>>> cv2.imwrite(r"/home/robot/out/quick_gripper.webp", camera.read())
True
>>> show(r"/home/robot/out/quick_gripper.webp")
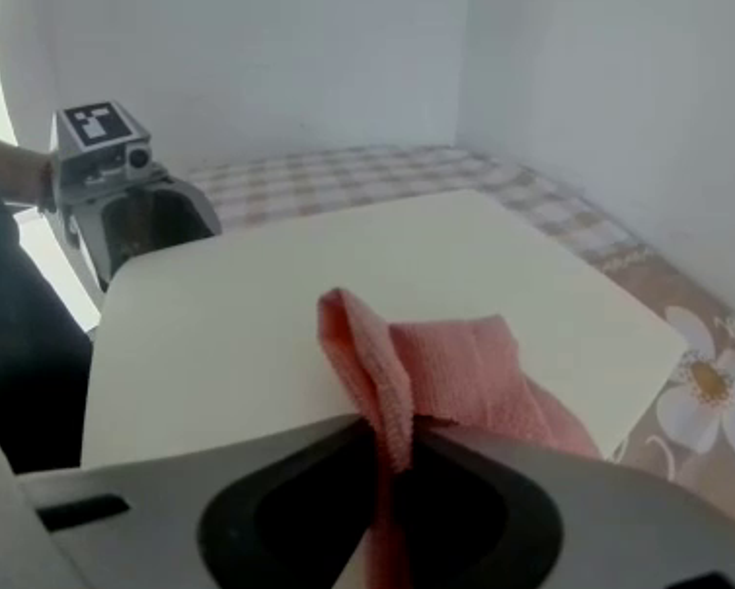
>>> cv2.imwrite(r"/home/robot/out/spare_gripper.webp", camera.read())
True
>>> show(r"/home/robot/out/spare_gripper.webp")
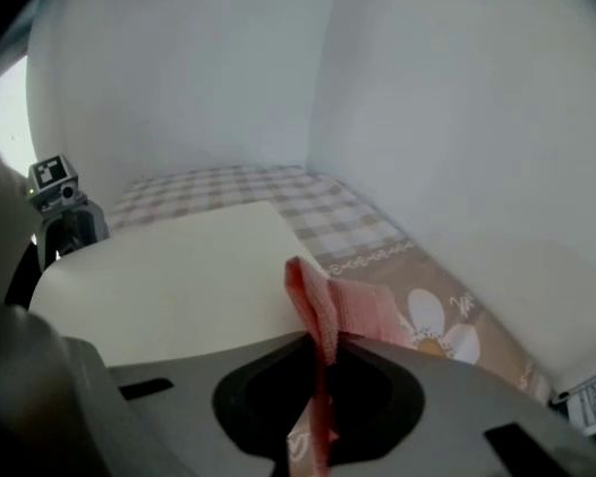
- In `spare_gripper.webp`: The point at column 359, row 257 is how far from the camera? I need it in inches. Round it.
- 10 inches
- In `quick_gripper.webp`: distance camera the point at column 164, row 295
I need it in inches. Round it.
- 7 inches
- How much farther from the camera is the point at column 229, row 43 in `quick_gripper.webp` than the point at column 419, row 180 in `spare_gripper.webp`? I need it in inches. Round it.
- 6 inches
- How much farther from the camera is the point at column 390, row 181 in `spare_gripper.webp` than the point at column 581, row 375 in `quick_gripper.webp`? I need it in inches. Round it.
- 9 inches
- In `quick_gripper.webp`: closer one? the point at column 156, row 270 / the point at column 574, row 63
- The point at column 156, row 270
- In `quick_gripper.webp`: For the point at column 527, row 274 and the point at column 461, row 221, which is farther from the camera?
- The point at column 461, row 221
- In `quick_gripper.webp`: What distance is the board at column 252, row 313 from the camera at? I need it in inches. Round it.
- 6 inches
